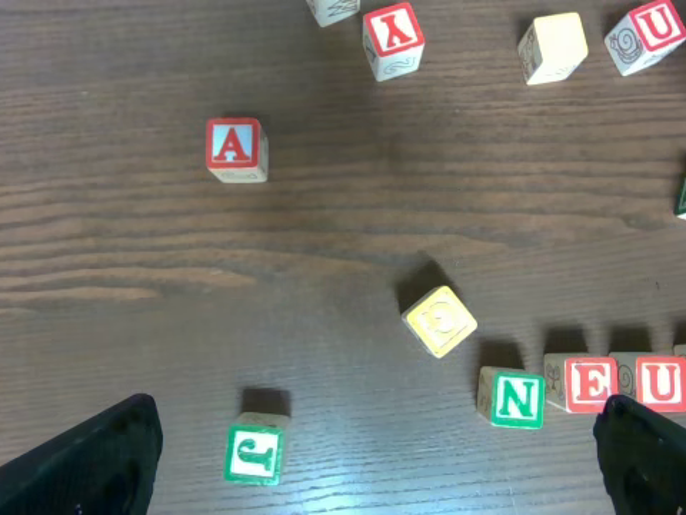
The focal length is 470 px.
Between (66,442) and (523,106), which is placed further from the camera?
(523,106)

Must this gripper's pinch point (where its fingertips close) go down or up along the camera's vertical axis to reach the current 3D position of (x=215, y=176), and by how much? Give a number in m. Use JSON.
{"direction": "up", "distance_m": 0.082}

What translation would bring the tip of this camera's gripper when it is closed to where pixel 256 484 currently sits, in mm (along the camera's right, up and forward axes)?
(-52, -88, 156)

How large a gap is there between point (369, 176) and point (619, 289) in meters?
0.177

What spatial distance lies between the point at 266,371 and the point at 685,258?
0.279 m

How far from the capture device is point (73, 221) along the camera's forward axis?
298mm

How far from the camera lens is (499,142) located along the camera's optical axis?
29.9 centimetres

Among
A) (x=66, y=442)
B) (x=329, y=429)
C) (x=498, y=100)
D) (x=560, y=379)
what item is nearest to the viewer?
(x=66, y=442)

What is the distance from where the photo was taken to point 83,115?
0.306m

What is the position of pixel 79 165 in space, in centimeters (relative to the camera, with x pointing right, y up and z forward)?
(-16.5, 5.8, 30.2)

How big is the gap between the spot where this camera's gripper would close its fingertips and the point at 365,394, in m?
0.195

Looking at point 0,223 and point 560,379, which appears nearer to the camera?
point 560,379

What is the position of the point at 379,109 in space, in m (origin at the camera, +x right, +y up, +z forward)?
(0.024, 0.097, 0.303)

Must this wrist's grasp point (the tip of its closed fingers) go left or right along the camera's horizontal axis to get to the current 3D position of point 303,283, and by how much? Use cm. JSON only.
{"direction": "left", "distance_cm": 3.0}

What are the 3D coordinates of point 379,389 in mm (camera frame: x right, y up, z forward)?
(23, -81, 283)

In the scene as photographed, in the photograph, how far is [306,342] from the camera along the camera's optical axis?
0.942 feet

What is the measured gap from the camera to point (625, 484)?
0.078 meters

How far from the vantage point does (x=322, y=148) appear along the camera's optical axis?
0.301m

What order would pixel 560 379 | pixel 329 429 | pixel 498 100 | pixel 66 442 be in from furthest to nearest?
1. pixel 498 100
2. pixel 329 429
3. pixel 560 379
4. pixel 66 442

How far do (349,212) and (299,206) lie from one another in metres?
0.032

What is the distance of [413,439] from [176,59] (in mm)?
285

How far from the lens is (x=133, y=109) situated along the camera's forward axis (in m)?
0.306

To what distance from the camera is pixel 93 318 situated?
0.291 metres

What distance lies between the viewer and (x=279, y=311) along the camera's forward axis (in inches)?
11.40

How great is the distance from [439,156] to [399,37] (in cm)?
7.6

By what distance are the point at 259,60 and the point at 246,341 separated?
0.181m

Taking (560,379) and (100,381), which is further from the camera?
(100,381)
